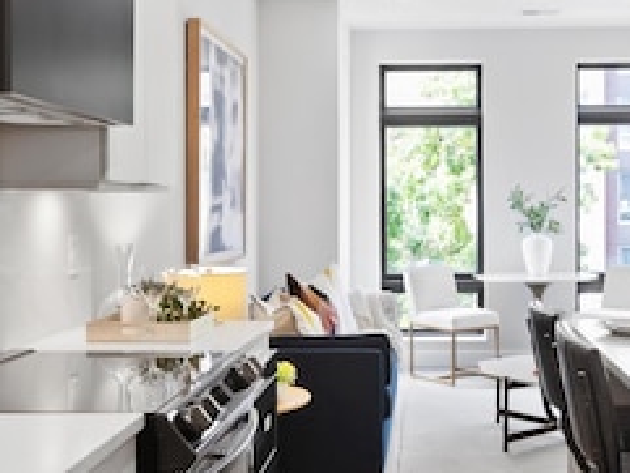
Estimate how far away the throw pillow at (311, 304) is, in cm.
599.2
